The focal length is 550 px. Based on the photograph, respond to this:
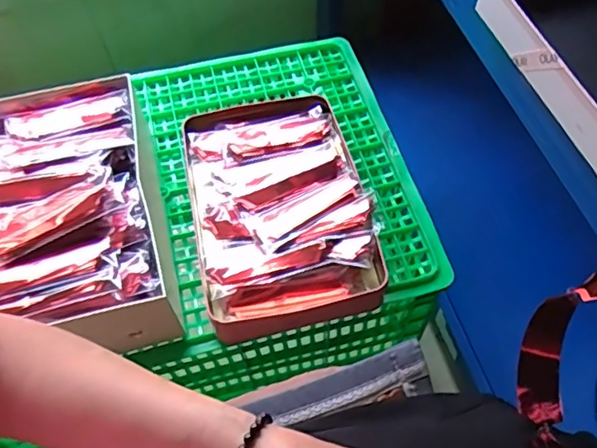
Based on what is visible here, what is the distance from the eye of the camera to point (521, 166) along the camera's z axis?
96.6cm

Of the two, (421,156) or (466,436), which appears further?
(421,156)

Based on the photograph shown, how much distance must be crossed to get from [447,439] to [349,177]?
31.1cm

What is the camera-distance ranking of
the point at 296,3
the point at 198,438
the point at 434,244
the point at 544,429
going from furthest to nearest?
the point at 296,3, the point at 434,244, the point at 544,429, the point at 198,438

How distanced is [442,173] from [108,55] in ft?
2.691

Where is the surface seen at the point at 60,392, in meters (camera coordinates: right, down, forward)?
(-0.137, 0.097, 0.330)

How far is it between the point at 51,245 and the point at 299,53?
0.471m

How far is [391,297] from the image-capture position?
0.665 metres

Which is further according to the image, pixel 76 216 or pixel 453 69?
pixel 453 69

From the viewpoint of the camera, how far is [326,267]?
2.049 feet

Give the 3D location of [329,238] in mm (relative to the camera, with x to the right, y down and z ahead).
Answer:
(36, 17, 632)

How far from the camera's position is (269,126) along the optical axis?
739 millimetres

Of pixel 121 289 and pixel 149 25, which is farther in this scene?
pixel 149 25

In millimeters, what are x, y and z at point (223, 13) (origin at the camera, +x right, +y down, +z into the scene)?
(-181, -510, 1328)

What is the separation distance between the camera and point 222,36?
4.565 ft

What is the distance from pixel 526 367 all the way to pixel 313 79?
535 mm

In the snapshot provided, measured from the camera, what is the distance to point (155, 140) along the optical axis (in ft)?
2.649

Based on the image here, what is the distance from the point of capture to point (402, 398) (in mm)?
517

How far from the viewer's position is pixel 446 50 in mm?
1159

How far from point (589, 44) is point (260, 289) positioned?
441 mm

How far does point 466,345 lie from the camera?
0.913 metres

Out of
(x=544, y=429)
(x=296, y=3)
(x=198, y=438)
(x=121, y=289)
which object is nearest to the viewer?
(x=198, y=438)

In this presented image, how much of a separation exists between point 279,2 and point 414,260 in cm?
91.9
